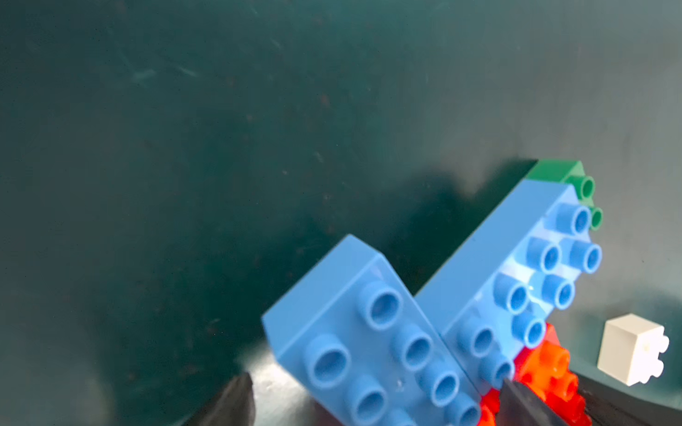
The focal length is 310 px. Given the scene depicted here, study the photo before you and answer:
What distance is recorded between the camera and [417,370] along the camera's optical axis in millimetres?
77

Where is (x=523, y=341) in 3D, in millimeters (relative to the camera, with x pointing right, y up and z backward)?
(61, -40, -96)

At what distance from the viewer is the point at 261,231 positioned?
9.8 centimetres

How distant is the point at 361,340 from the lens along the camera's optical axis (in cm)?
7.5

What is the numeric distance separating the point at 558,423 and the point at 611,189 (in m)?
0.152

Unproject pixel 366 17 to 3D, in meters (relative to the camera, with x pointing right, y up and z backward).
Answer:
(0.009, 0.057, -0.100)

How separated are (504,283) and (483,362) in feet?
0.078

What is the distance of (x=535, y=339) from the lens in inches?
3.86

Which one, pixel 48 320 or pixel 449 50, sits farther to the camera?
pixel 449 50

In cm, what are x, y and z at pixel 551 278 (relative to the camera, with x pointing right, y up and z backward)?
(7.6, -2.2, -10.2)

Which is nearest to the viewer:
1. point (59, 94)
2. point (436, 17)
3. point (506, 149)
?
point (59, 94)

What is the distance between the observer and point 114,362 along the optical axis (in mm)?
90

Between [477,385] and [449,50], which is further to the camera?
[449,50]

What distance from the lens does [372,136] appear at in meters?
0.106

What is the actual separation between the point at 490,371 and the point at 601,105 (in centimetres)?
14.4

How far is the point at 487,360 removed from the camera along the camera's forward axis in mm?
90

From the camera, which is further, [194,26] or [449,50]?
[449,50]

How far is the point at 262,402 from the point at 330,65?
105 millimetres

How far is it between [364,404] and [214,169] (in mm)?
72

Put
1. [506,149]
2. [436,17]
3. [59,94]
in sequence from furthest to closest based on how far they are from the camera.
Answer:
[506,149] → [436,17] → [59,94]

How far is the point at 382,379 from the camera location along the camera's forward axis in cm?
7.8

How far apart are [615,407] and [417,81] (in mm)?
161

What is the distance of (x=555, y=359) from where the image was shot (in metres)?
0.109
